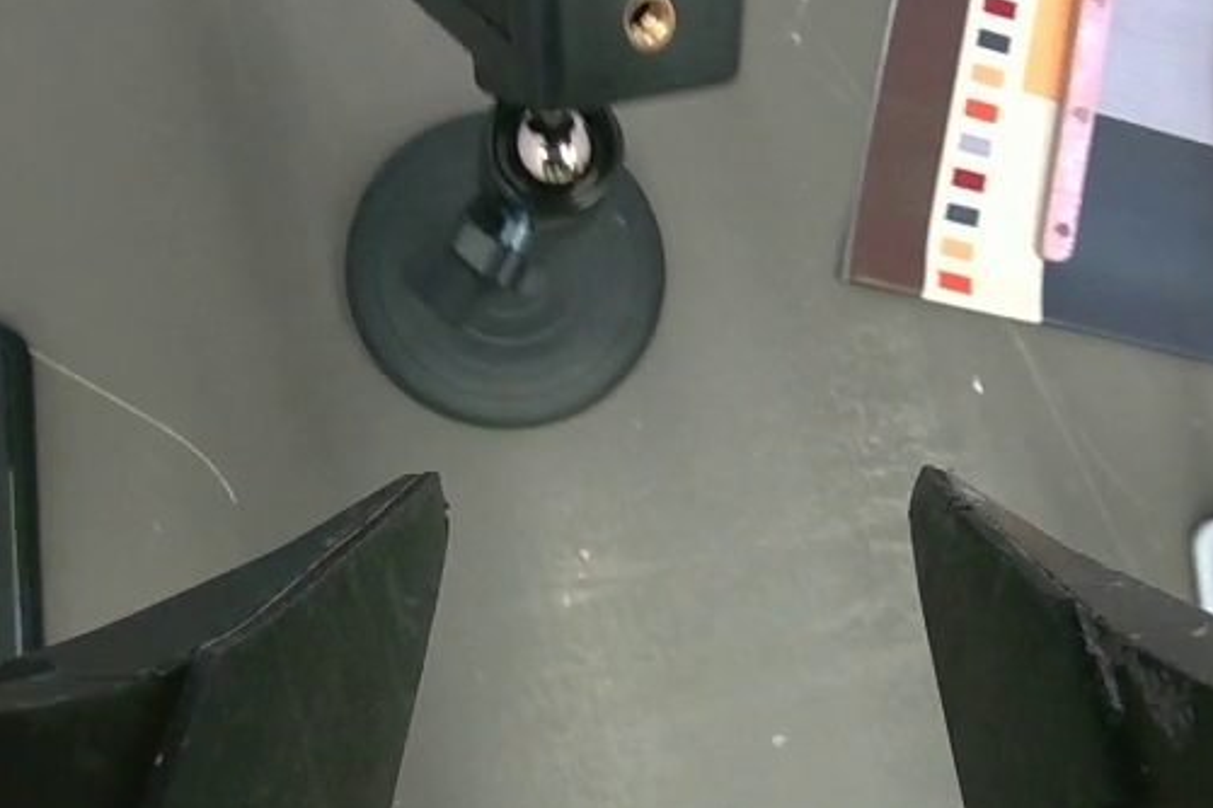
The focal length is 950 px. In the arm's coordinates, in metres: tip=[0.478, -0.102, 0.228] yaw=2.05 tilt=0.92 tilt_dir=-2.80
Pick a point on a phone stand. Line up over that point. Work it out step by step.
Phone stand: at (502, 264)
Spot straight below the gripper: (582, 448)
Error right in the image ~ -0.028 m
Error up in the image ~ 0.042 m
Image right, in the arm's axes = (cos(yaw), sin(yaw)) = (cos(2.05), sin(2.05)) = (-0.461, 0.887)
Image up, in the arm's axes = (-sin(yaw), cos(yaw)) = (-0.887, -0.461)
Move = error right * image right + error up * image up = -0.028 * (-0.461, 0.887) + 0.042 * (-0.887, -0.461) = (-0.024, -0.044) m
New position = tip + move = (0.478, -0.102) + (-0.024, -0.044) = (0.454, -0.146) m
Length of the move = sqrt((-0.024)**2 + (-0.044)**2) = 0.050 m
Already lined up (within 0.02 m)? 0.050 >= 0.02, so no
